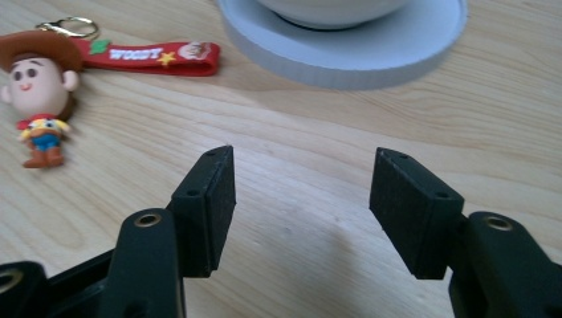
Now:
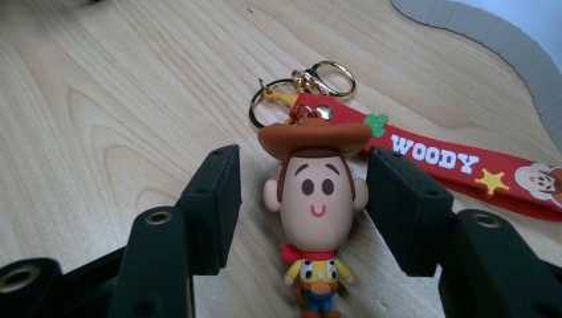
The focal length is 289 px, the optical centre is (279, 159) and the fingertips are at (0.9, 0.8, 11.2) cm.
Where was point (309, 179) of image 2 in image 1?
[19, 71]
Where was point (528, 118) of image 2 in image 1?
[214, 27]
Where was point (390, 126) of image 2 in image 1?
[112, 45]
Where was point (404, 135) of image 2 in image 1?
[120, 48]
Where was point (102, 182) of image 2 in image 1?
out of view
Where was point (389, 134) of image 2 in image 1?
[108, 49]
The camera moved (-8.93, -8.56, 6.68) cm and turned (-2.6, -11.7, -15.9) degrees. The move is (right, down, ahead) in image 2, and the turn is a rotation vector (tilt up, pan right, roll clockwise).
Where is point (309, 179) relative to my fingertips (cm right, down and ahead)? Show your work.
In image 1: (19, 71)
Lens distortion: small
Without the rotation = (19, 71) rotated by (2.6, 11.7, 15.9) degrees = (136, 16)
Parallax in x = 136 − 309 = -173 px
Pixels from centre = 136 − 279 = -143 px
Depth = (focal length × move right − pixels from centre × move ahead) / parallax = (289 × (-8.93) − (-143) × 6.68) / (-173) = (-2580.77 − (-955.24)) / (-173) = -1625.53 / (-173) = 9.4 cm
Right of the camera = (x − centre x) × depth / focal length = (309 − 279) × 9.4 / 289 = 1.0 cm
Down from the camera = (y − centre y) × depth / focal length = (179 − 159) × 9.4 / 289 = 0.7 cm
Offset = (right, down, depth) − fingertips = (1.0, 0.7, 9.4) − (0.9, 0.8, 11.2) = (0.1, -0.1, -1.8) cm
Is that point where the fingertips would close? yes
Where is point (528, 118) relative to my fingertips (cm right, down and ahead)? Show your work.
In image 1: (214, 27)
Lens distortion: small
Without the rotation = (214, 27) rotated by (2.6, 11.7, 15.9) degrees = (313, 8)
Parallax in x = 313 − 528 = -215 px
Pixels from centre = 313 − 279 = 34 px
Depth = (focal length × move right − pixels from centre × move ahead) / parallax = (289 × (-8.93) − 34 × 6.68) / (-215) = (-2580.77 − 227.12) / (-215) = -2807.89 / (-215) = 13.1 cm
Right of the camera = (x − centre x) × depth / focal length = (528 − 279) × 13.1 / 289 = 11.3 cm
Down from the camera = (y − centre y) × depth / focal length = (118 − 159) × 13.1 / 289 = -1.9 cm
Offset = (right, down, depth) − fingertips = (11.3, -1.9, 13.1) − (0.9, 0.8, 11.2) = (10.4, -2.7, 1.9) cm
Is that point where the fingertips would close? no
